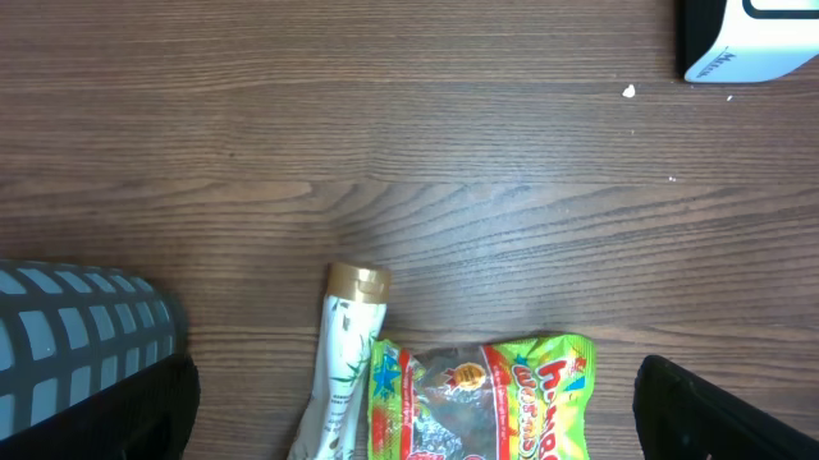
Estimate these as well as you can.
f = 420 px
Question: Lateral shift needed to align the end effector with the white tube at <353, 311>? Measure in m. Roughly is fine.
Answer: left by 0.04

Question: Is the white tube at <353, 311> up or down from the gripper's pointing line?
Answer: down

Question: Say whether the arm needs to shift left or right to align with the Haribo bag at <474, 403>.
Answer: right

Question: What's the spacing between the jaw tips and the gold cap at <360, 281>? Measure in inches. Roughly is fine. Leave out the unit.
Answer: 8

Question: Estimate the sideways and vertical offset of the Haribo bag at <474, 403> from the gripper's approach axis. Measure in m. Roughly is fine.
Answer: right by 0.05, down by 0.18

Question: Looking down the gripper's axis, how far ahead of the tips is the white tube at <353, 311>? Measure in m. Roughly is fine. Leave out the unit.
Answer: 0.17

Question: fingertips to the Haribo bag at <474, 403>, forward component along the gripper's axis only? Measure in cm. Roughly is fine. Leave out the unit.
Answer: 15

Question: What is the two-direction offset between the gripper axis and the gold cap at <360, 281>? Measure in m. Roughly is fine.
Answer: left by 0.04, down by 0.09

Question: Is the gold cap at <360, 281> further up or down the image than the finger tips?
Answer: up

